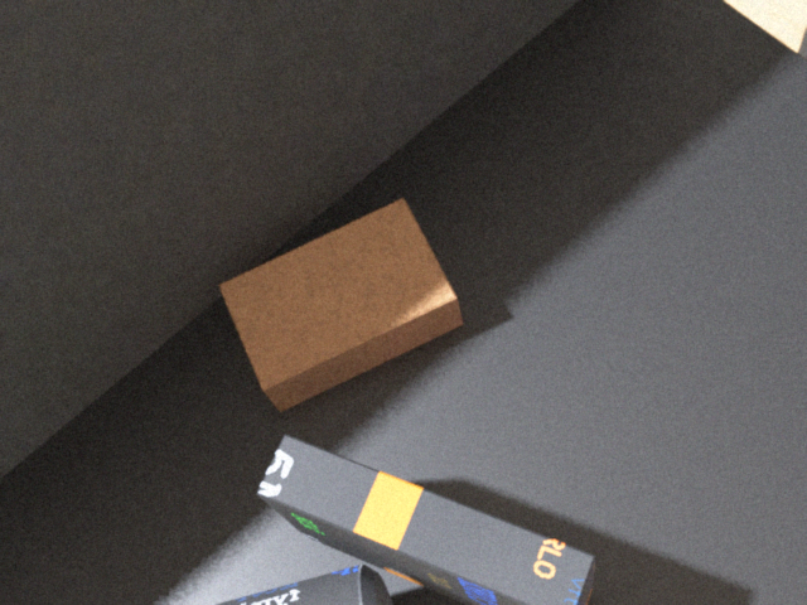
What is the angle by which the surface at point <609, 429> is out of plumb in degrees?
90
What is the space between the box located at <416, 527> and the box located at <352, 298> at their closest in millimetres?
39
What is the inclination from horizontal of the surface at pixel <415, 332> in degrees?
90
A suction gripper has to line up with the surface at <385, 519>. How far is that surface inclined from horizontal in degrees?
0
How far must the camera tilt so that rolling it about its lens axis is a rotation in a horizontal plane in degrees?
25
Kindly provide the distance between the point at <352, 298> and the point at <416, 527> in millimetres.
122
